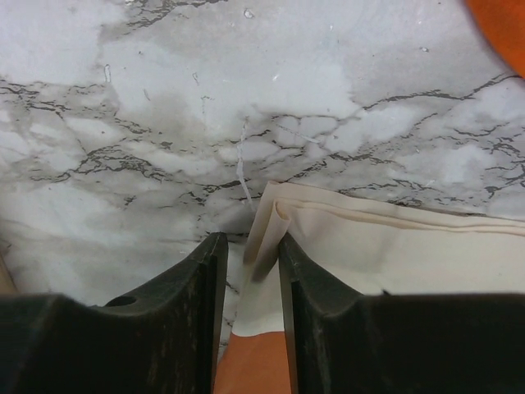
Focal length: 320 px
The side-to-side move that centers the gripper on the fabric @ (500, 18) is 7.8 centimetres to the right.
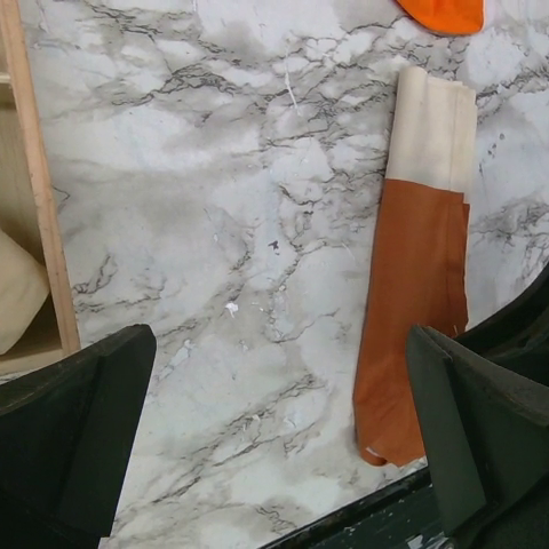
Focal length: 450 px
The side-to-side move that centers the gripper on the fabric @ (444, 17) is 10.8 centimetres to the right.
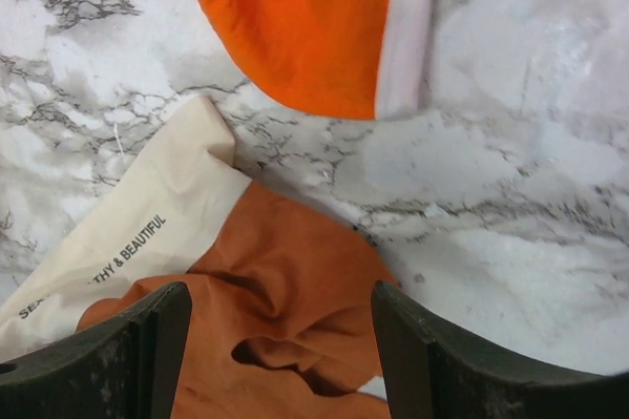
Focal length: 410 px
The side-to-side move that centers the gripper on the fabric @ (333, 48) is 2.2 centimetres to the right.
